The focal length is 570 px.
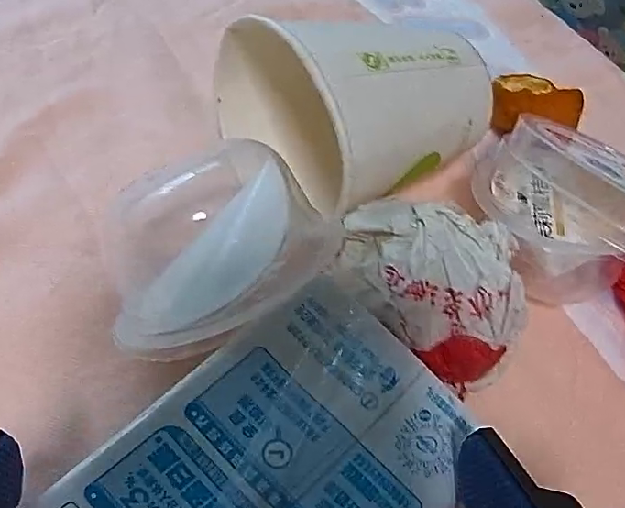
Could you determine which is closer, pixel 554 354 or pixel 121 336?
pixel 121 336

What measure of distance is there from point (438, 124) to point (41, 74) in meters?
0.17

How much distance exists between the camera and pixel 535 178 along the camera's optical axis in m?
0.17

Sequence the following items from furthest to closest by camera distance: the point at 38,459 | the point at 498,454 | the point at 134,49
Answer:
the point at 134,49
the point at 38,459
the point at 498,454

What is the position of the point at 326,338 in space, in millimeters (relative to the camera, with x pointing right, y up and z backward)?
(3, -19, -128)

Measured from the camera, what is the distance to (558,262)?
165mm

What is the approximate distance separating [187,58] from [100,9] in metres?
0.07

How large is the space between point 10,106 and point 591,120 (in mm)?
286

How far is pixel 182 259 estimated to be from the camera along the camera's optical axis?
131 mm

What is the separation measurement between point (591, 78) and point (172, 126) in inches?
9.57

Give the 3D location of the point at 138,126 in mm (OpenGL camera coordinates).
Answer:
(-68, 51, -213)

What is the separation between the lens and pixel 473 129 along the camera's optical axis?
7.69 inches

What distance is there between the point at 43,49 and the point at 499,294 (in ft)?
0.74

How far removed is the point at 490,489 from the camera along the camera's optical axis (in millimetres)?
99

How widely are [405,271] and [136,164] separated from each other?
11.4cm

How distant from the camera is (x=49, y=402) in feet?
0.48

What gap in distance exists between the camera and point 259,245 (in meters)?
0.14

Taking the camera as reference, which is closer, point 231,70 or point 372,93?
point 372,93

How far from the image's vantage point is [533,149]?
0.18 meters

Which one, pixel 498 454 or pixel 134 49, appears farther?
pixel 134 49

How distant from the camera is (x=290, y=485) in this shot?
108 millimetres

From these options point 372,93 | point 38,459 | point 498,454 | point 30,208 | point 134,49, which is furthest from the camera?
point 134,49

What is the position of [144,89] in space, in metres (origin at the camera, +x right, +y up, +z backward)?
(-0.070, 0.071, -0.225)
